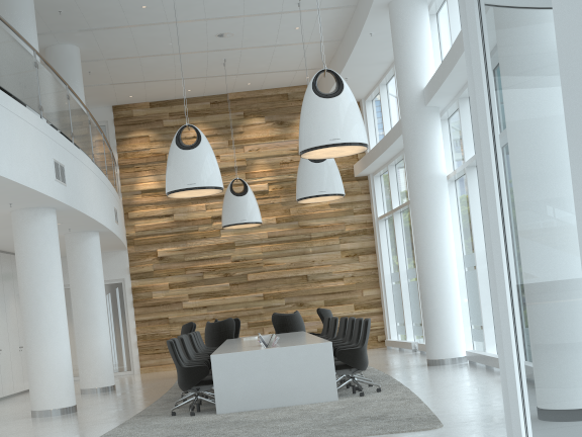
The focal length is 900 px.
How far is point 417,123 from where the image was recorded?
15.1m

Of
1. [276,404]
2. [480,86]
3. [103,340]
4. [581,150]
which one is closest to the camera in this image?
[581,150]

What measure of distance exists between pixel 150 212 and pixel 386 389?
39.5 feet

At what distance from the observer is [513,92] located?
5.64 metres

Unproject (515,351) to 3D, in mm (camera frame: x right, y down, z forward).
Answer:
(1424, 841, 5625)

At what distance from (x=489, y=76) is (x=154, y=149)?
57.1 ft

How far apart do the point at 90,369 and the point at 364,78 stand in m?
8.85

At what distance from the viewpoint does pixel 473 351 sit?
14167mm

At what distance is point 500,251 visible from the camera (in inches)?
224

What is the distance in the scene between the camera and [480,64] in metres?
5.80

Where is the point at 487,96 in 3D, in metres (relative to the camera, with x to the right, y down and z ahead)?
(1.25, -0.77, 5.79)

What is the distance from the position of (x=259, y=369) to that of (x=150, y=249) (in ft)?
39.1

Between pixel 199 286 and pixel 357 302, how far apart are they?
3938mm

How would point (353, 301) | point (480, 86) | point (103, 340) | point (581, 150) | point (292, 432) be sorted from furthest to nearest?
point (353, 301) → point (103, 340) → point (292, 432) → point (480, 86) → point (581, 150)

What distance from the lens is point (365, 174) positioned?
22244mm

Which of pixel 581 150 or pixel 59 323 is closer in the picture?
pixel 581 150

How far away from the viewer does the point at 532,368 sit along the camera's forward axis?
5.53 meters

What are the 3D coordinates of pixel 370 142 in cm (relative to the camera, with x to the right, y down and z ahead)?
(195, -186, 2228)

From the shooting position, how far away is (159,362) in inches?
867

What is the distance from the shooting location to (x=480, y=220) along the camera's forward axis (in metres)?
14.2

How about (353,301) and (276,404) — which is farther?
(353,301)

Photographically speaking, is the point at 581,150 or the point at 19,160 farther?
the point at 19,160

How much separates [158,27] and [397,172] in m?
6.44
